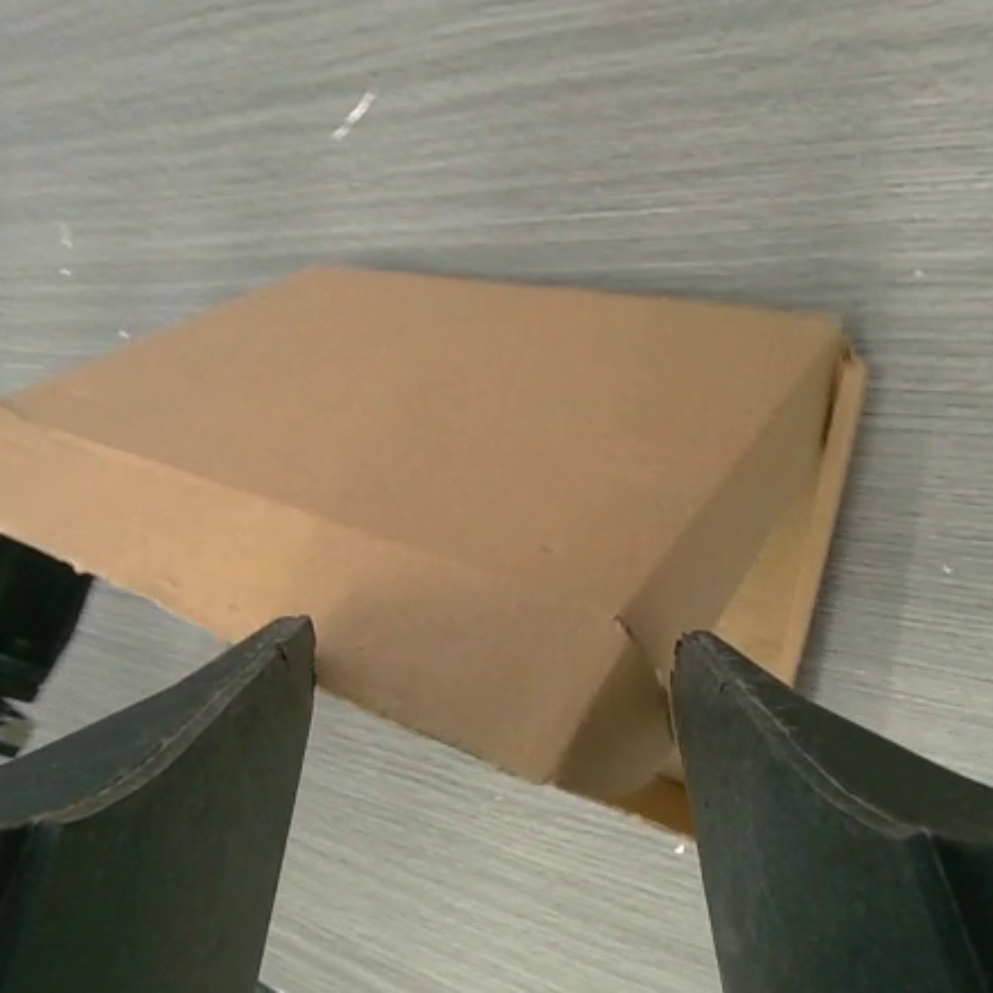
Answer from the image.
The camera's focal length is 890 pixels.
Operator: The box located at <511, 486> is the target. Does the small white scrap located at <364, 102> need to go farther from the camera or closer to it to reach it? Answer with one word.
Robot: Closer.
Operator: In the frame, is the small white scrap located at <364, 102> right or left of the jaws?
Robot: Left.
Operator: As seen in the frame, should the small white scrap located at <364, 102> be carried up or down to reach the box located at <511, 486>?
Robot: Down.
